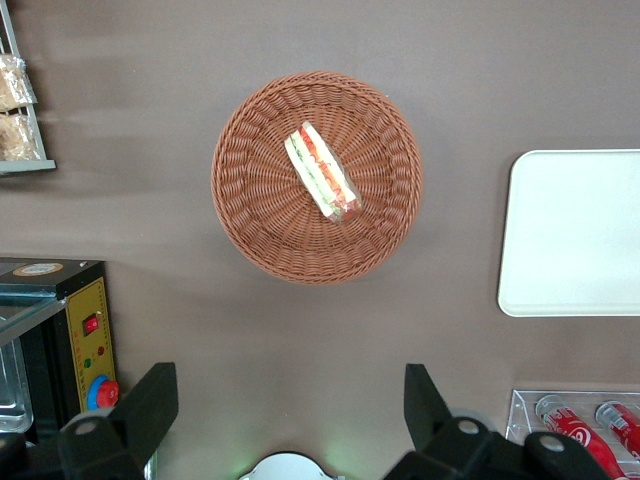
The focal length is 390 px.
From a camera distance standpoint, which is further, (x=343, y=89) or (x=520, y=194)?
(x=520, y=194)

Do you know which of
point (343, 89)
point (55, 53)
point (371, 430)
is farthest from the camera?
point (371, 430)

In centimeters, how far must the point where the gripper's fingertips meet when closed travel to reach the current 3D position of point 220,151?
42.7

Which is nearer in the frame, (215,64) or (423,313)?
(215,64)

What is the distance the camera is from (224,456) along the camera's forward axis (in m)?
0.719

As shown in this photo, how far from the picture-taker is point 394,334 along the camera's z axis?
652 mm

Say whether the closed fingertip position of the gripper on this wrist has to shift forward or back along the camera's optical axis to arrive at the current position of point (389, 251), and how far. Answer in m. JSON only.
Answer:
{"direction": "forward", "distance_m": 0.394}

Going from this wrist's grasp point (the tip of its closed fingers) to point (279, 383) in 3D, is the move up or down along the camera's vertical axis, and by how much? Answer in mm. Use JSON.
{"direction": "down", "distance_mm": 190}

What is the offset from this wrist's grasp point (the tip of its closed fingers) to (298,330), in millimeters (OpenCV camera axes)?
(-29, 91, 489)

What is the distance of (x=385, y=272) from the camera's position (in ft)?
2.050

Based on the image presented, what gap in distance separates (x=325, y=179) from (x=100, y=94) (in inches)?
14.44

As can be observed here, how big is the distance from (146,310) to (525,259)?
62.5 centimetres

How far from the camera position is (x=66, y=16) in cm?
54.0

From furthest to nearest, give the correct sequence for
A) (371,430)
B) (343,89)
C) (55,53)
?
(371,430) > (55,53) > (343,89)

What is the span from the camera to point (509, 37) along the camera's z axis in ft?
1.760

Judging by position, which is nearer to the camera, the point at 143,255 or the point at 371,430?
the point at 143,255

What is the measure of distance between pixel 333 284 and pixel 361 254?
0.202 ft

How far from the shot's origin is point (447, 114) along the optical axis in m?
0.563

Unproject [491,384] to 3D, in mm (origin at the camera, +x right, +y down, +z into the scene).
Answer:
(294, 243, 672)

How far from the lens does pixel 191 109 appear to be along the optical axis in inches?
22.35

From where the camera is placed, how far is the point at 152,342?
0.663m

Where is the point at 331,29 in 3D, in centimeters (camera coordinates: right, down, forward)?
(1.2, -30.1, 53.8)

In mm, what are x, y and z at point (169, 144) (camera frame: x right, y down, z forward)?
(-230, -151, 581)

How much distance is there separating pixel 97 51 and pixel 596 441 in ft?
3.033

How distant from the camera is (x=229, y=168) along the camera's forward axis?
1.807 ft

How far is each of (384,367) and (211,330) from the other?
11.90 inches

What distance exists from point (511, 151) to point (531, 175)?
0.159 feet
